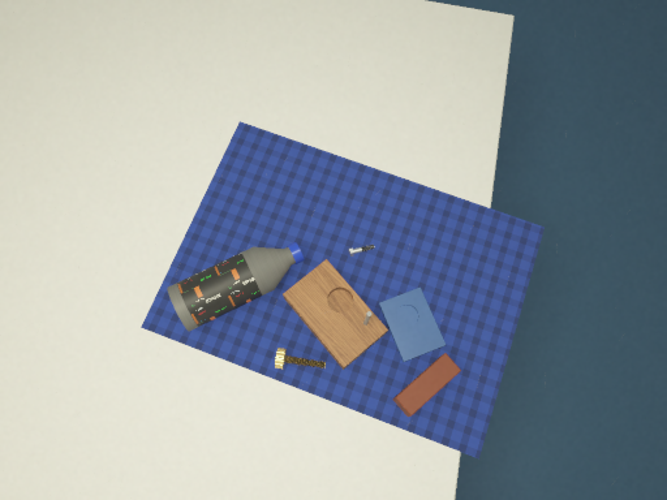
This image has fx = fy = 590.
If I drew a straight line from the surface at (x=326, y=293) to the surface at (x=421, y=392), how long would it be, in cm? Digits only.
19.0
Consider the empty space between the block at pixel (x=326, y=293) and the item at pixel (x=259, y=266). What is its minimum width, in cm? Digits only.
1.3
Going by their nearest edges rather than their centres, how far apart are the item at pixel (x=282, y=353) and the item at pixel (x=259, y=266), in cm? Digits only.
7.6
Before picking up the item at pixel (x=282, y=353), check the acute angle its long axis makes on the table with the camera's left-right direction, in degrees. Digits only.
9
